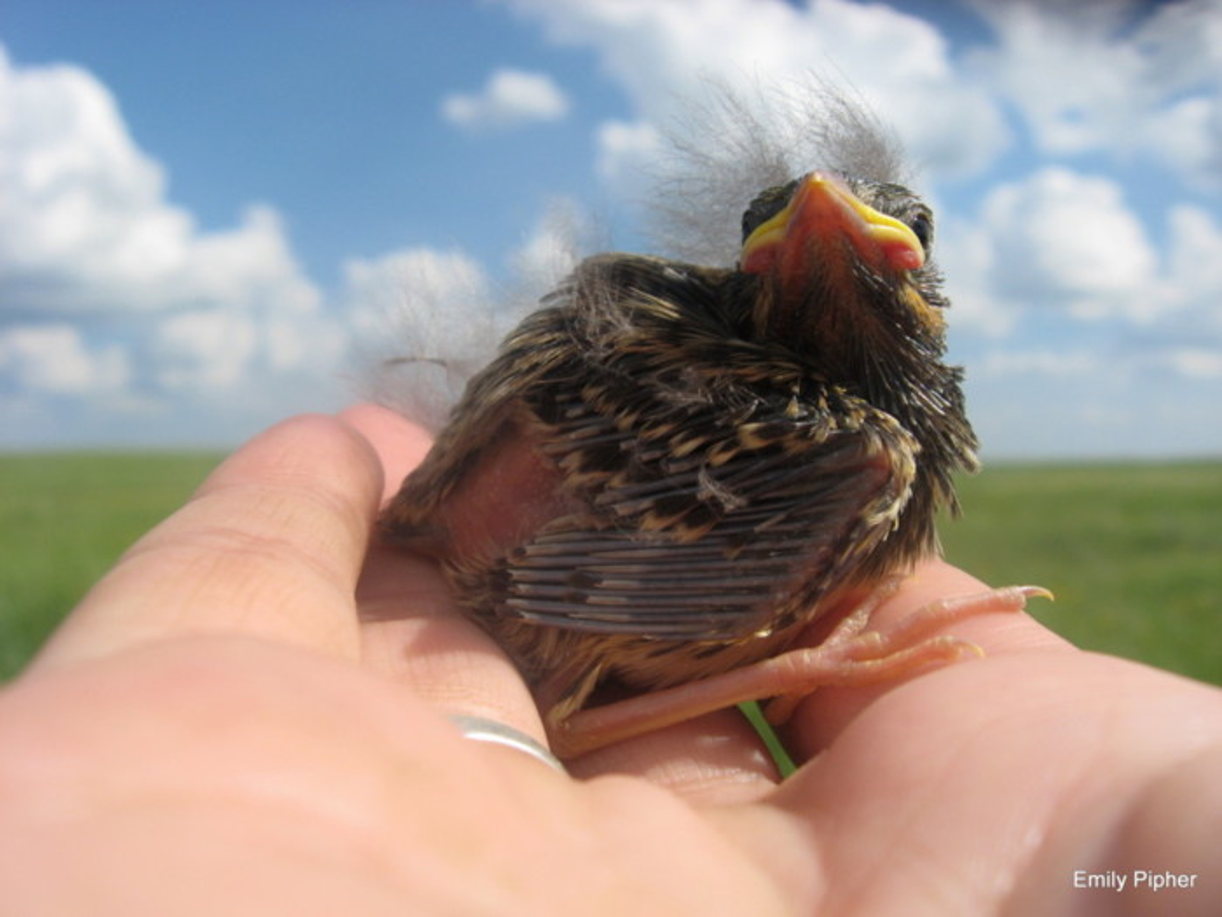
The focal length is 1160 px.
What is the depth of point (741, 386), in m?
0.106
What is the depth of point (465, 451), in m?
0.117
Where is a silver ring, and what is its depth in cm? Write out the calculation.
Position in the image: (503, 737)
Edges: (449, 717), (566, 771)
Size in pixels = √((566 - 449)² + (771 - 717)²) = 129 px
True size ≈ 1.1 cm
Distance = focal length × true size / size in pixels = 1160 × 1.1 / 129 = 9.9 cm
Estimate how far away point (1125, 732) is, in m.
0.086
